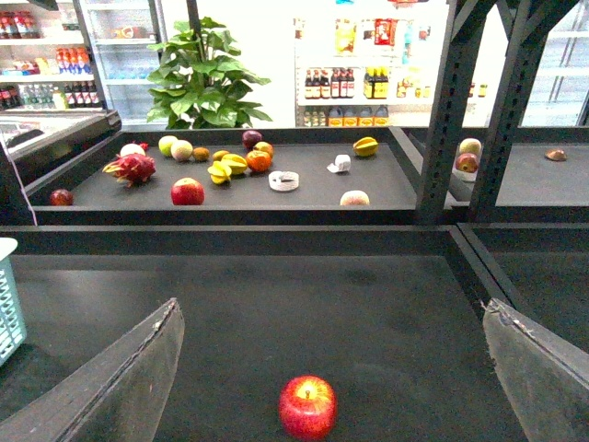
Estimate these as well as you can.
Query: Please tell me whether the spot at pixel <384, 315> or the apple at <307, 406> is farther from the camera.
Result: The spot at pixel <384, 315>
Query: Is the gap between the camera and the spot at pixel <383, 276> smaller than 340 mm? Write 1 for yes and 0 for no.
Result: 0
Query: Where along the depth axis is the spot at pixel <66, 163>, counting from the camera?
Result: 1184 mm
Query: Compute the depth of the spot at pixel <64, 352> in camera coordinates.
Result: 613 mm
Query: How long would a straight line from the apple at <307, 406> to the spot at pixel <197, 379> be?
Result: 202 mm
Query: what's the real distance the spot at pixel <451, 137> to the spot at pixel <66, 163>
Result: 1150 mm
